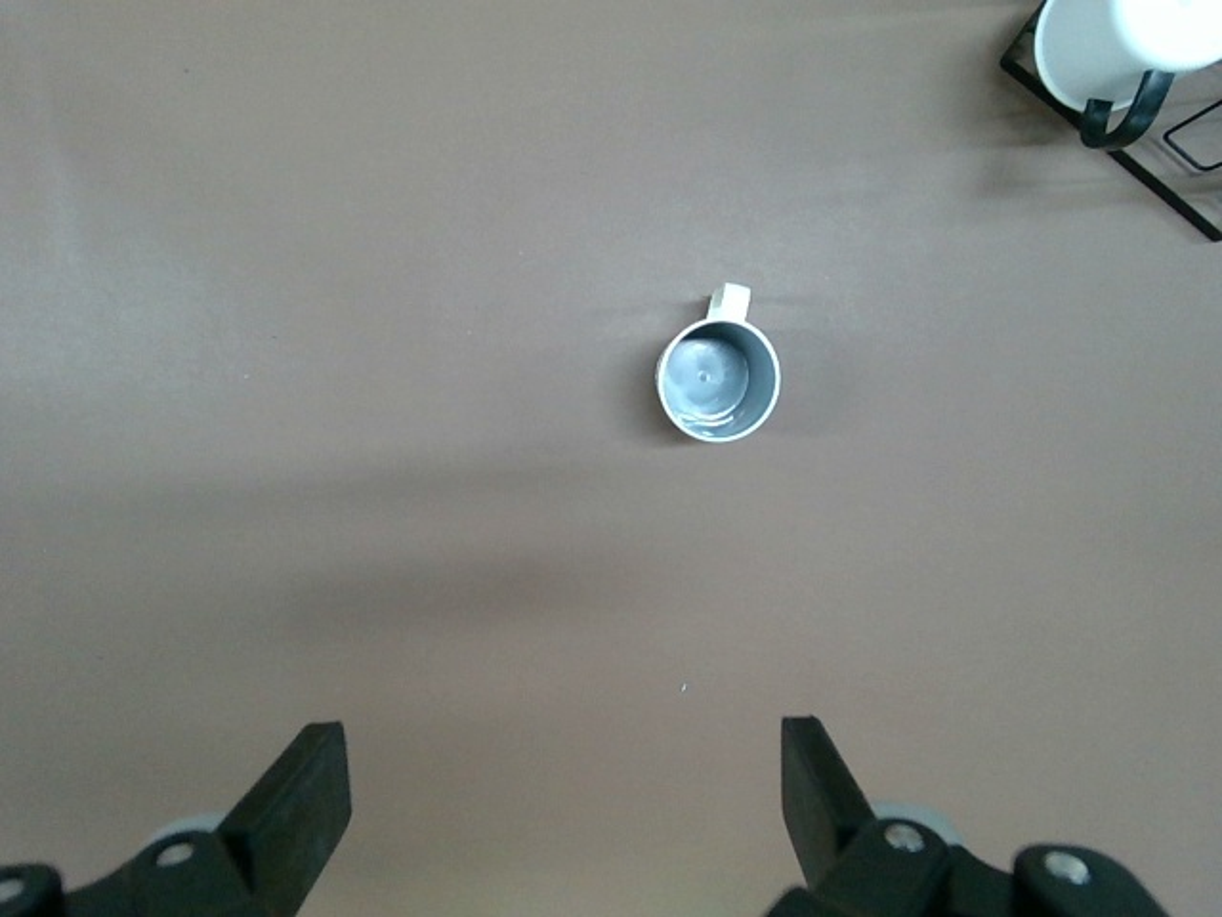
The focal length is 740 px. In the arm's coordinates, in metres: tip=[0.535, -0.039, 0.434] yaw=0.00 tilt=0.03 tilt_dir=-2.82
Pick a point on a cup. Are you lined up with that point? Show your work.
Cup: pixel (718, 371)
Going straight down, the gripper lands at: (611, 467)
Error right in the image ≈ 0.085 m
Error up in the image ≈ 0.077 m
Image right, in the arm's axes = (cos(yaw), sin(yaw)) = (cos(0.00), sin(0.00)) = (1.000, 0.000)
Image up, in the arm's axes = (-sin(yaw), cos(yaw)) = (0.000, 1.000)
Move = error right * image right + error up * image up = 0.085 * (1.000, 0.000) + 0.077 * (0.000, 1.000) = (0.085, 0.077) m
Target = tip + move = (0.535, -0.039) + (0.085, 0.077) = (0.620, 0.038) m
Length of the move = sqrt(0.085^2 + 0.077^2) = 0.115 m
Lined up (within 0.02 m)? 0.115 >= 0.02, so no
